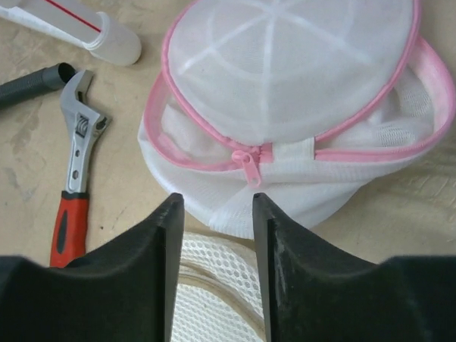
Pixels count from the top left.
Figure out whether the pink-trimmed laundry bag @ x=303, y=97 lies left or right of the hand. Right.
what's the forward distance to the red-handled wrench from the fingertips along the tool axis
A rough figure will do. The red-handled wrench: 15 centimeters.
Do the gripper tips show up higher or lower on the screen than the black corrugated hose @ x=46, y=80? In the shot, the gripper tips appear lower than the black corrugated hose @ x=46, y=80.
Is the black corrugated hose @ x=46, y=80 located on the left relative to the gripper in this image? yep
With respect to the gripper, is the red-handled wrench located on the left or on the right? For the red-handled wrench, it's left.
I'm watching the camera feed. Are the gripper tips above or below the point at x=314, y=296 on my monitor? The gripper tips appear above the point at x=314, y=296 in the image.
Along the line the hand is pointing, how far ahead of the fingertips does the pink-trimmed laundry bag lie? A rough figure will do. It's 6 centimeters.
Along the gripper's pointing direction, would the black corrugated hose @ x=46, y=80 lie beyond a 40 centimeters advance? nope
